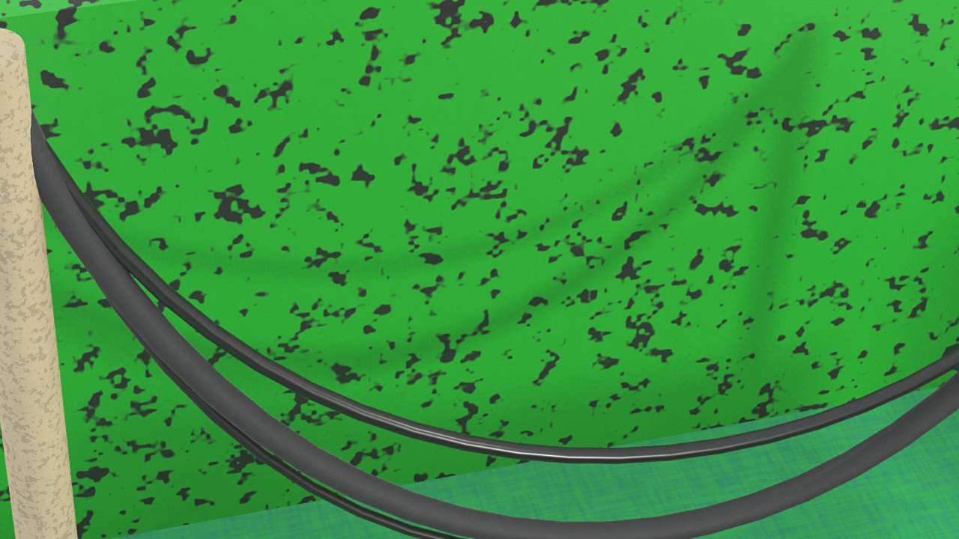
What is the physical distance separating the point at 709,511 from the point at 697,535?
11 millimetres

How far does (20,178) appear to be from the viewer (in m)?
0.794

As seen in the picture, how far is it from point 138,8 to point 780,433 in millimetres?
318

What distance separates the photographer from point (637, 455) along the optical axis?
963mm

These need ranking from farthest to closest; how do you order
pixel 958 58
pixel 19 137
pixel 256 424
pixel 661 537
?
pixel 958 58 → pixel 661 537 → pixel 256 424 → pixel 19 137

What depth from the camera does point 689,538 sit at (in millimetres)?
1005

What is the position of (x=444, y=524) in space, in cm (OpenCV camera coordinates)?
(-1.4, 10.4, 96.1)

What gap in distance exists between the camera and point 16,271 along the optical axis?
81.8cm

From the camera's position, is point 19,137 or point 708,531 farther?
point 708,531

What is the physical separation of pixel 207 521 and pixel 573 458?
299mm

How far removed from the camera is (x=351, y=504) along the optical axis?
94.9 cm

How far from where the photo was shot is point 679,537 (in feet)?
3.272

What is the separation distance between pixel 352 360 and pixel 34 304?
13.03 inches

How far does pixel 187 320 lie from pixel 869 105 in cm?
41.1

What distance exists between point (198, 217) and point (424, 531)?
190 mm

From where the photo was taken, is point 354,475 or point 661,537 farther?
point 661,537

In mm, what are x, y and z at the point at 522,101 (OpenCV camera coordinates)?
(20, -76, 1070)

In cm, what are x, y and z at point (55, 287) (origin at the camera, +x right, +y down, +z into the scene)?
(-19.1, 0.8, 106.4)

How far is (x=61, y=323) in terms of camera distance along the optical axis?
1079 mm

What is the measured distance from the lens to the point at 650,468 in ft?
4.045

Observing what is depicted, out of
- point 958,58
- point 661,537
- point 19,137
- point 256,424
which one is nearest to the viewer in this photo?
point 19,137

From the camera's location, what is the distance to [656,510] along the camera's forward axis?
121.0 centimetres
